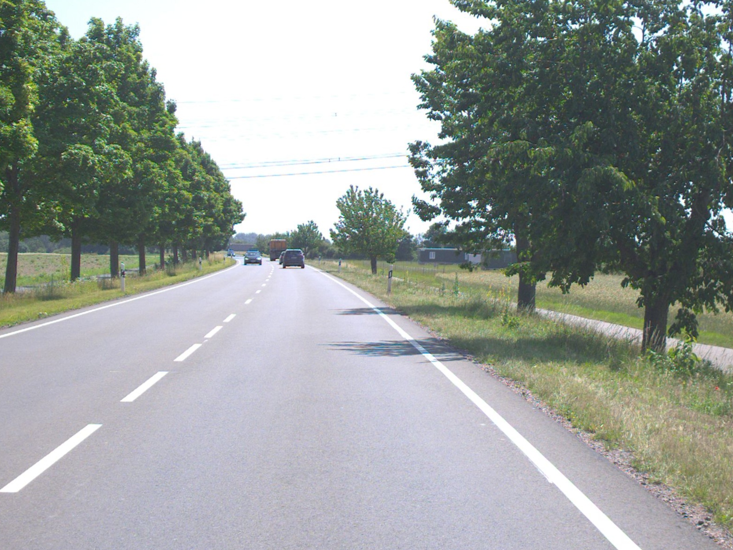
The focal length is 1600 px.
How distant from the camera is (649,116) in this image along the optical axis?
26426mm

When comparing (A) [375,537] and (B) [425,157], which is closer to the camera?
(A) [375,537]

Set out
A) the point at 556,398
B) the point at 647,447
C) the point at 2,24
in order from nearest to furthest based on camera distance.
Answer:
the point at 647,447, the point at 556,398, the point at 2,24

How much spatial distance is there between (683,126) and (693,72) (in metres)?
1.42

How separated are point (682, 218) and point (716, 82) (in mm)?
2300

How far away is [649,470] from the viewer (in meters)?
11.2

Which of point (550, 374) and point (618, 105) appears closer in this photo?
point (550, 374)

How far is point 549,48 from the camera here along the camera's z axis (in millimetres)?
28352

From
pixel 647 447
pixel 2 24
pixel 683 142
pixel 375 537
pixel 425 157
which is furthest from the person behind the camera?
pixel 425 157

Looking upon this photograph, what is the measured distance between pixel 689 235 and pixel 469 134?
15909mm

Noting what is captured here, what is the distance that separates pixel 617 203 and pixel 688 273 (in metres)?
1.97

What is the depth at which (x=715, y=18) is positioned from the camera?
26.8 metres

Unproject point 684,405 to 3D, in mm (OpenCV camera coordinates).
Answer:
(3370, 1372, 17008)

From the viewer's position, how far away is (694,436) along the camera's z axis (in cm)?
1377

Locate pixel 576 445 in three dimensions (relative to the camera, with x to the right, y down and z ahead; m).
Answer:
(1.64, 1.33, 12.57)

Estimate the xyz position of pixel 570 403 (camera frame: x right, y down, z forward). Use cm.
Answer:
(204, 127, 1605)

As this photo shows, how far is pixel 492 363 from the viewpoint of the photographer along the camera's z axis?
21.7 metres

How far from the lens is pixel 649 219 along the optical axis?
25.9 m

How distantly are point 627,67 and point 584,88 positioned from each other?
0.78 meters

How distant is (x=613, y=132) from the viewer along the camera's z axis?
26.3 metres

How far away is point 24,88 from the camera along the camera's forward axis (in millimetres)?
33892

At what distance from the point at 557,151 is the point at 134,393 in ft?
30.0
